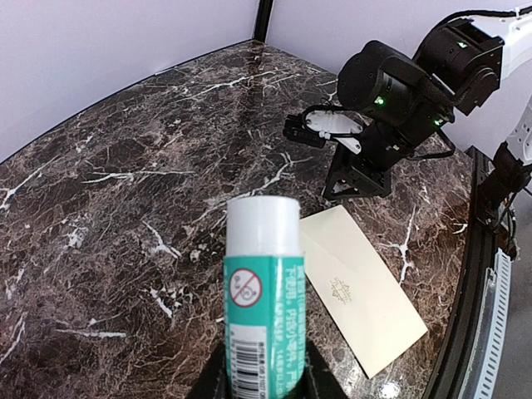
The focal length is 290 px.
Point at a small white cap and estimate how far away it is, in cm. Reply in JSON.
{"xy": [263, 222], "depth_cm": 7.4}
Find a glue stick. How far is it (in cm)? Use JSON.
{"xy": [263, 262], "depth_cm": 7.1}
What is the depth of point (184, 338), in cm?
26.4
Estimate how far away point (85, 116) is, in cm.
44.9
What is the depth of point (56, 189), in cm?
34.5
